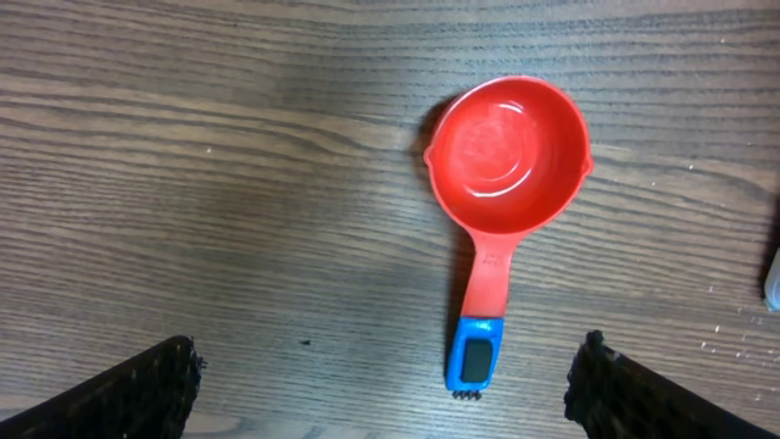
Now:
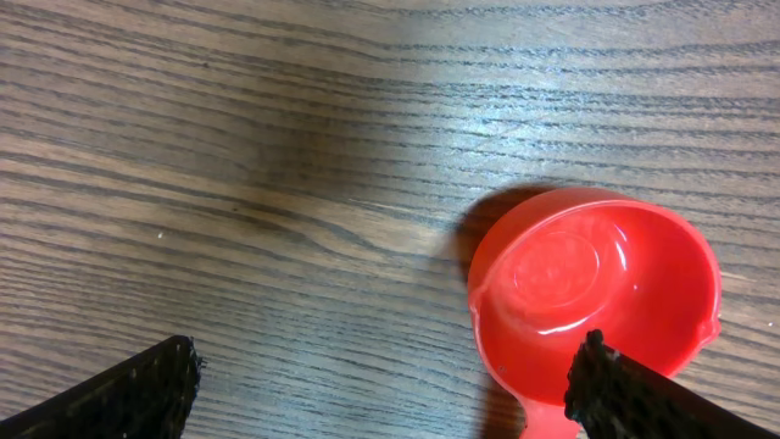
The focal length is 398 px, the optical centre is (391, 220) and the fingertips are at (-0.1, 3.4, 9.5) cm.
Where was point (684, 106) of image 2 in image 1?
[569, 28]
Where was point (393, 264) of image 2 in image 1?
[376, 158]
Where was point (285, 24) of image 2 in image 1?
out of view
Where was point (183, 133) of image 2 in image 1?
[222, 74]
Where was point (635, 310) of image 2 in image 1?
[547, 171]
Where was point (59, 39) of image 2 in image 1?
[134, 15]
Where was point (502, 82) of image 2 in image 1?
[440, 20]
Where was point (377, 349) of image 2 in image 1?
[370, 224]
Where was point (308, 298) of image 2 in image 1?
[317, 188]
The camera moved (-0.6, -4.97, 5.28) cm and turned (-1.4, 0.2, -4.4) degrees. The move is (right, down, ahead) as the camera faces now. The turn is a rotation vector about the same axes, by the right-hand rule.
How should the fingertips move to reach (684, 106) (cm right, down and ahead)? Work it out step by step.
Match in image 1: (569, 28)
Lens distortion: small
Without the rotation = (569, 28) rotated by (1.4, -0.2, 4.4) degrees = (584, 31)
Parallax in x = 584 - 684 = -100 px
Pixels from centre = 584 - 391 = 193 px
Depth = (focal length * move right - pixels from centre * move ahead) / parallax = (398 * (-0.6) - 193 * 5.28) / (-100) = (-238.8 - 1019.04) / (-100) = -1257.84 / (-100) = 12.6 cm
Right of the camera ~ 9.4 cm
Down from the camera ~ -3.7 cm
From the fingertips = (right, down, depth) - fingertips = (9.4, -3.7, 12.6) - (-0.1, 3.4, 9.5) = (9.5, -7.1, 3.1) cm
Is that point where the fingertips would close? no
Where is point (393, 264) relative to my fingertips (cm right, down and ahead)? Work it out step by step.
Match in image 1: (376, 158)
Lens distortion: small
Without the rotation = (376, 158) rotated by (1.4, -0.2, 4.4) degrees = (380, 147)
Parallax in y = 147 - 264 = -117 px
Pixels from centre = 147 - 220 = -73 px
Depth = (focal length * move down - pixels from centre * move ahead) / parallax = (398 * (-4.97) - (-73) * 5.28) / (-117) = (-1978.06 - (-385.44)) / (-117) = -1592.62 / (-117) = 13.6 cm
Right of the camera = (x - centre x) * depth / focal length = (393 - 391) * 13.6 / 398 = 0.1 cm
Down from the camera = (y - centre y) * depth / focal length = (264 - 220) * 13.6 / 398 = 1.5 cm
From the fingertips = (right, down, depth) - fingertips = (0.1, 1.5, 13.6) - (-0.1, 3.4, 9.5) = (0.2, -1.9, 4.1) cm
Is that point where the fingertips would close? no
